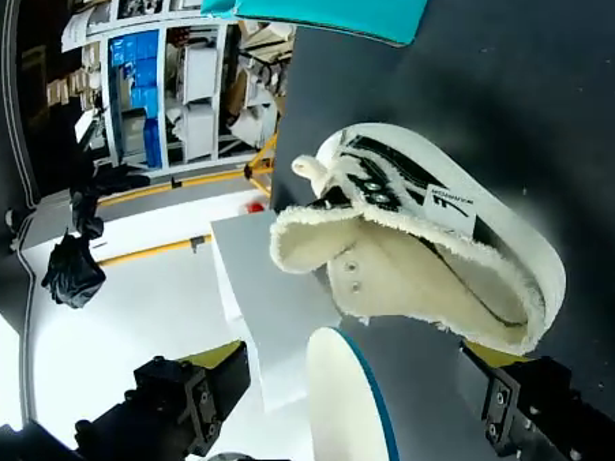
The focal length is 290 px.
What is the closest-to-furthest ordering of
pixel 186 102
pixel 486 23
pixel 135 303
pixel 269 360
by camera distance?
pixel 486 23 < pixel 269 360 < pixel 135 303 < pixel 186 102

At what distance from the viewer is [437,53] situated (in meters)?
0.185

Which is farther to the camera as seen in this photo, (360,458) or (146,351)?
(146,351)

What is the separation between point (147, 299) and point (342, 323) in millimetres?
1697

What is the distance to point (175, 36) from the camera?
1571 millimetres

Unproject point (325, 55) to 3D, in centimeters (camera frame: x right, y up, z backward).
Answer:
(1.4, 23.3, -33.2)

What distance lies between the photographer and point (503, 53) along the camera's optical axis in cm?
13.4

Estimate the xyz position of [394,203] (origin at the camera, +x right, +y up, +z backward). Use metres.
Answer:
(0.048, 0.015, -0.155)

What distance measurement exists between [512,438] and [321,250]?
0.580 feet

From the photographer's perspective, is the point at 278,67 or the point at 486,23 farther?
the point at 278,67

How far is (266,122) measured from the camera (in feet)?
7.635

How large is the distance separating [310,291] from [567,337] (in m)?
0.379

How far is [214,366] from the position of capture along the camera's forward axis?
0.085m

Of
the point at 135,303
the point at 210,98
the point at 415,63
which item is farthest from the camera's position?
the point at 210,98

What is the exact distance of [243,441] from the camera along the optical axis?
1.155 metres

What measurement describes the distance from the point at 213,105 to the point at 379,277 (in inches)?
84.08

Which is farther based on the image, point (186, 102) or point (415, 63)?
point (186, 102)

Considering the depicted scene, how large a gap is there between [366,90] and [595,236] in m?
0.253

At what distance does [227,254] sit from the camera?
49.8 centimetres

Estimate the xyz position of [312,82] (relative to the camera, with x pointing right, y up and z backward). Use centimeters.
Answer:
(0.1, 21.1, -37.3)

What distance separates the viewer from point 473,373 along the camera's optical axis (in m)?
0.076

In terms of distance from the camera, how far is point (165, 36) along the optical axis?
1435mm
